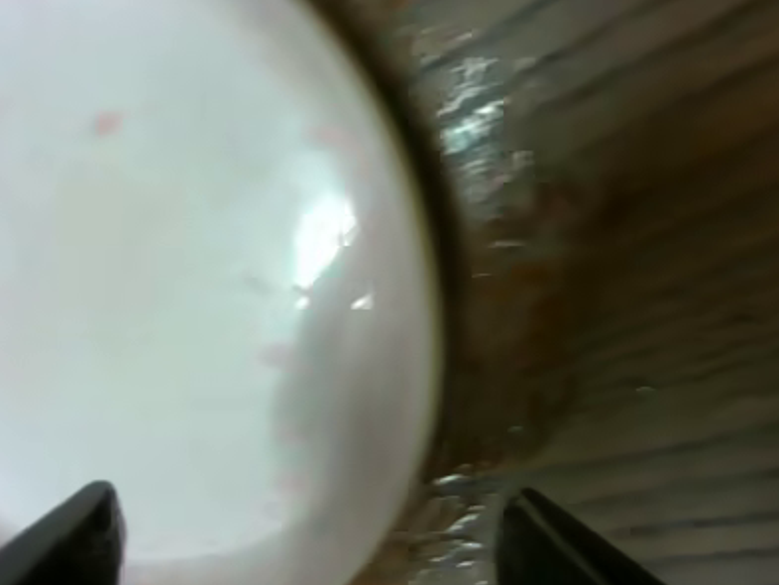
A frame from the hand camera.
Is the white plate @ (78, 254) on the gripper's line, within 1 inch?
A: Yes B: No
B
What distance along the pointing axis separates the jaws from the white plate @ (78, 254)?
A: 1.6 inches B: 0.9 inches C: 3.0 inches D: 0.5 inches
C
